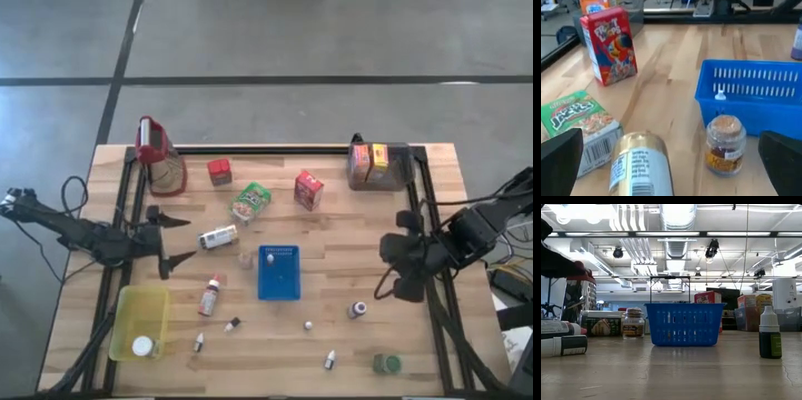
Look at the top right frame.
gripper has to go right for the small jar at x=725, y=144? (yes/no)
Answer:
yes
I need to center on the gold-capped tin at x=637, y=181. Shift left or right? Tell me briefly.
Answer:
Going by the photo, left.
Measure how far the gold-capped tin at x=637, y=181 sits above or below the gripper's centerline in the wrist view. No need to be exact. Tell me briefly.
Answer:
Moving 10 cm down aligns it.
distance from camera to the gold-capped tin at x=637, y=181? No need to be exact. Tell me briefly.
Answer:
23 cm, roughly.
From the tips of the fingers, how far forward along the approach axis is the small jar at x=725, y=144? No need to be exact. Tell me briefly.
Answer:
The small jar at x=725, y=144: 15 cm.
